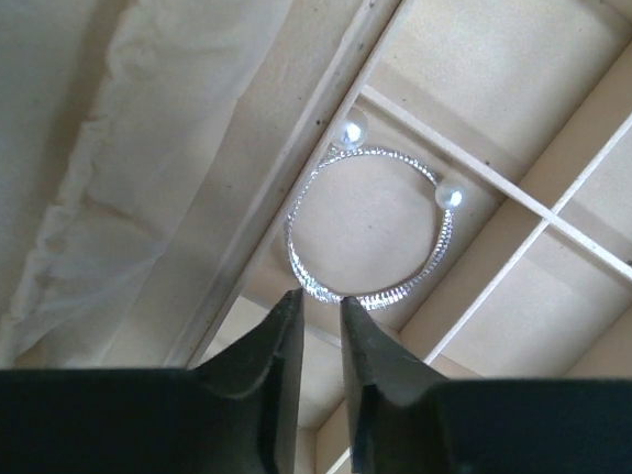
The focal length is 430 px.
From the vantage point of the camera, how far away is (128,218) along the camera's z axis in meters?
0.09

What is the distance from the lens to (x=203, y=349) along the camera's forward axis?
135 mm

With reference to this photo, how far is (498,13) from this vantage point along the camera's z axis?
0.489 feet

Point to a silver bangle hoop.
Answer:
(366, 227)

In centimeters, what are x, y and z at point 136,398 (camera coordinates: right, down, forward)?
(-1.4, 1.2, 3.3)

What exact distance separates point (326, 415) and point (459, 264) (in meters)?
0.10

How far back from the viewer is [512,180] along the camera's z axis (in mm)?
169

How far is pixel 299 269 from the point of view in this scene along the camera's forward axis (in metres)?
0.18

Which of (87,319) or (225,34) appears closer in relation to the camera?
(225,34)

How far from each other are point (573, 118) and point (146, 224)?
0.15 meters

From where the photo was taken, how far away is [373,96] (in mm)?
130

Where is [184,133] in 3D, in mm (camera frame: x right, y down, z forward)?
(-26, -21, 87)

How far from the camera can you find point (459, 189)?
158 mm

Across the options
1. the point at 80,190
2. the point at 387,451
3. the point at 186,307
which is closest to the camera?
the point at 387,451

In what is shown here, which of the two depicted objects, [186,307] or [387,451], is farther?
[186,307]

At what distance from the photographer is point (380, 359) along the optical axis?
3.36 inches

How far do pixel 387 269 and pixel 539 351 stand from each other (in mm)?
86

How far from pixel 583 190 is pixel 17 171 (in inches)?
7.33
